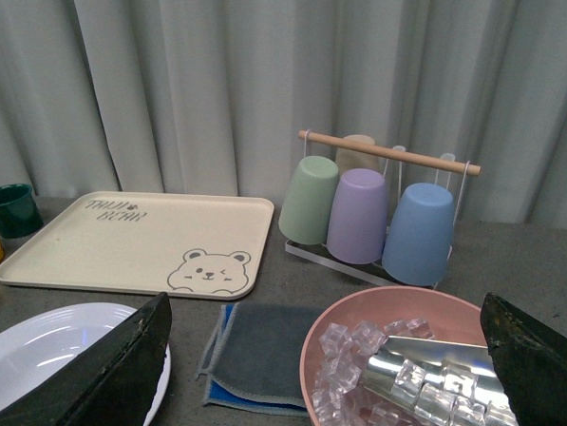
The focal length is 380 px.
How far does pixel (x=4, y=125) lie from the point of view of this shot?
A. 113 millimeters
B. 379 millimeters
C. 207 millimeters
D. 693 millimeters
D
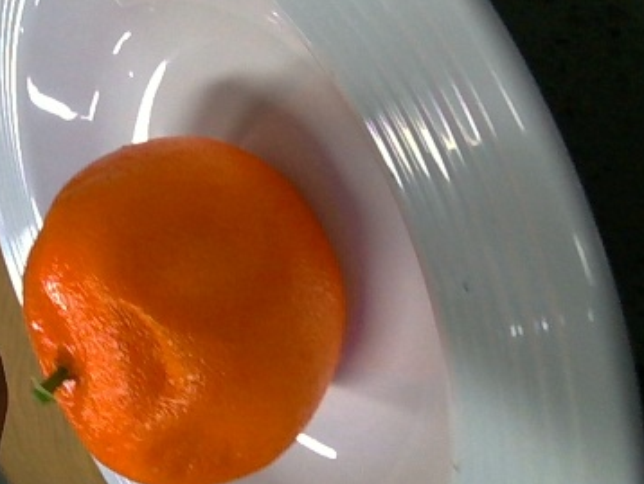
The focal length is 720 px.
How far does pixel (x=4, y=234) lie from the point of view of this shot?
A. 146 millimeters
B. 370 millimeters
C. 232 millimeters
C
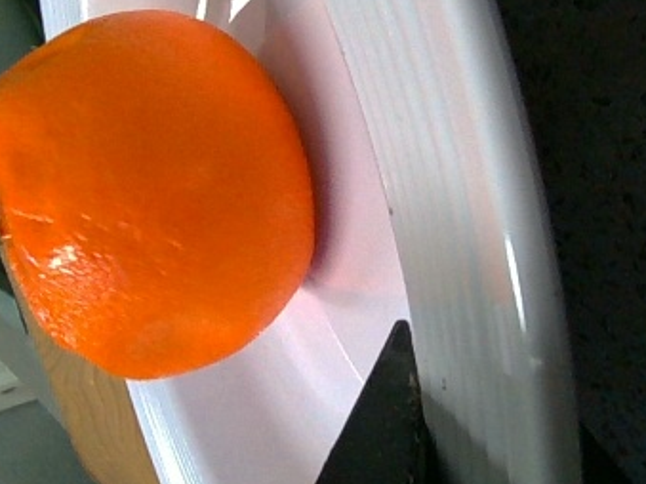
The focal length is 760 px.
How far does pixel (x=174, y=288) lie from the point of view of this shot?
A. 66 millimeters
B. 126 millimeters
B
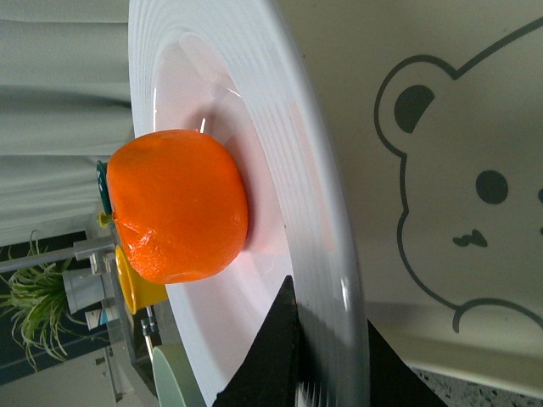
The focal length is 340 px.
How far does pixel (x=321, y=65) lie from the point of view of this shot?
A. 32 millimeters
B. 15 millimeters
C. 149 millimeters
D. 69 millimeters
C
